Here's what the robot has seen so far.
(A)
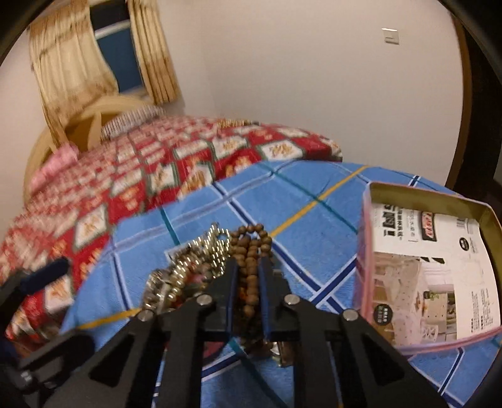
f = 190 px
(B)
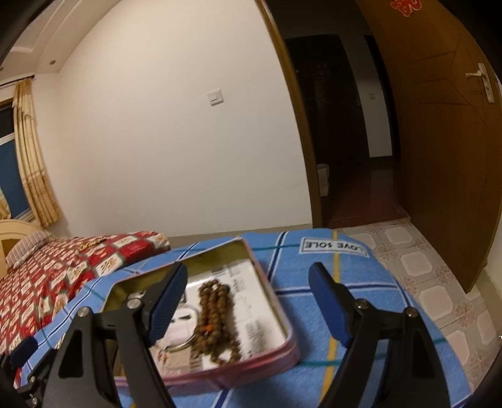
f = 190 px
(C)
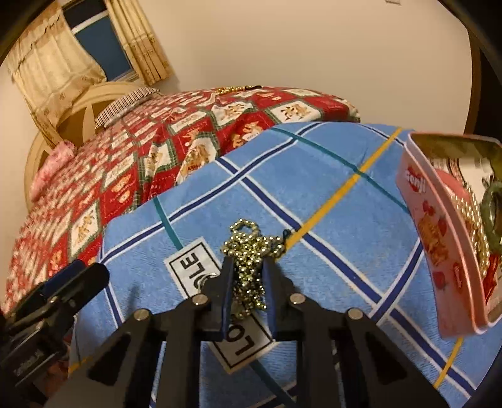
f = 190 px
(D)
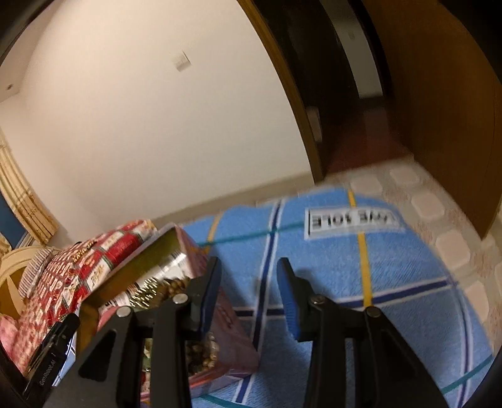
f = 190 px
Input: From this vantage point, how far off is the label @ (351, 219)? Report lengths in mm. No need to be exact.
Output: Roughly 148mm.
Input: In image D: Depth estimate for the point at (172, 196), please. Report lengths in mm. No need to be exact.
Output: Roughly 1408mm.
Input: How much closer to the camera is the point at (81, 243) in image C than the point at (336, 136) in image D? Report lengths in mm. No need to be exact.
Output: 1384mm.
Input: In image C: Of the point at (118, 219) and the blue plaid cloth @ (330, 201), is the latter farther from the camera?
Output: No.
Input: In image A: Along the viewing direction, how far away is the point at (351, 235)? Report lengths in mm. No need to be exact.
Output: Roughly 167mm.
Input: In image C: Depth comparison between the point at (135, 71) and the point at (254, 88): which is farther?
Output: The point at (135, 71).
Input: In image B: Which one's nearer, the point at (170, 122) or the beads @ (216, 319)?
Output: The beads @ (216, 319).
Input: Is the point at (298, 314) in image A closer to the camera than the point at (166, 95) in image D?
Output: Yes.
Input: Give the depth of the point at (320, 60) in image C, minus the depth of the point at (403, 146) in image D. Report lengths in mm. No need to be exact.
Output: -199mm.
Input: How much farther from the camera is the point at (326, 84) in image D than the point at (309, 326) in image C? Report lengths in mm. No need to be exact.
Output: 1790mm.
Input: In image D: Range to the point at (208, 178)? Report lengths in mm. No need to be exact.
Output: Roughly 1261mm.
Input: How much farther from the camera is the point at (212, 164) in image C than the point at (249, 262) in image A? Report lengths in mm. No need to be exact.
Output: 74mm.
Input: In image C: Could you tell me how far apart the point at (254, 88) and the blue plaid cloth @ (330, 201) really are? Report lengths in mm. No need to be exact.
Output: Roughly 470mm.
